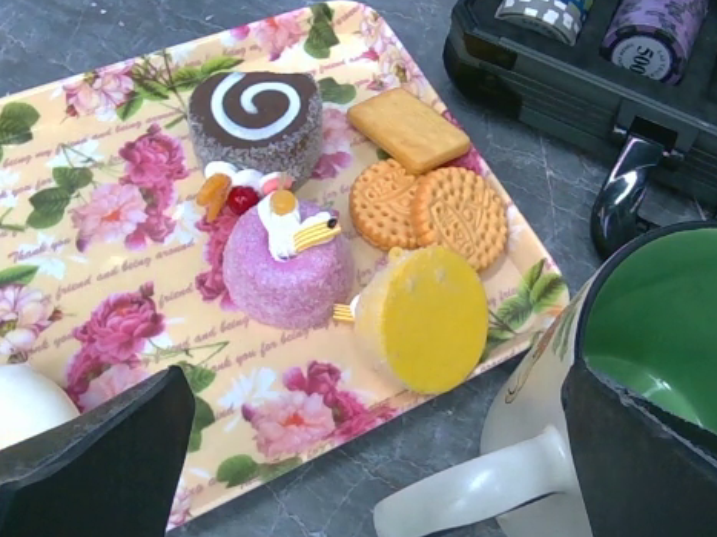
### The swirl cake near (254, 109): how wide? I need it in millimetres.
~56 mm

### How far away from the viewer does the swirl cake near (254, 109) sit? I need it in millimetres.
~286 mm

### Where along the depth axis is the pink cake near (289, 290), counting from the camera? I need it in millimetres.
~262 mm

